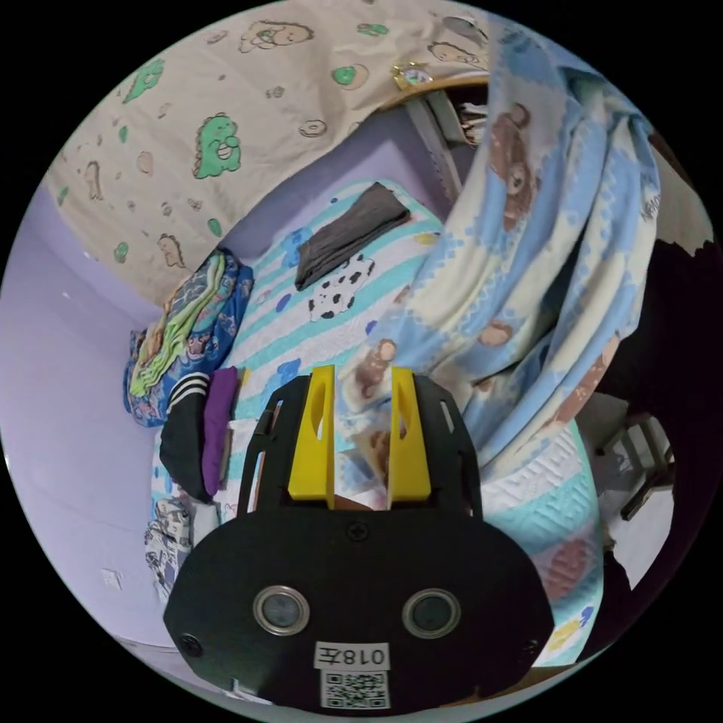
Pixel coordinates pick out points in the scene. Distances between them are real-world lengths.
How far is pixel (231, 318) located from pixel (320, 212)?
~0.639 m.
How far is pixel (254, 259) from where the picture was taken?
~1.024 m.
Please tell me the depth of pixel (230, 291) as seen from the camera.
~0.856 m.
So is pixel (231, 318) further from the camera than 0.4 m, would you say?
Yep.
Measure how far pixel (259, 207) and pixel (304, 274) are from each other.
~0.548 m.
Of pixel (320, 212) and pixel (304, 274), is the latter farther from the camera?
Nope.
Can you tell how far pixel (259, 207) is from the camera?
~0.762 m.
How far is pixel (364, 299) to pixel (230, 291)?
~0.763 m.
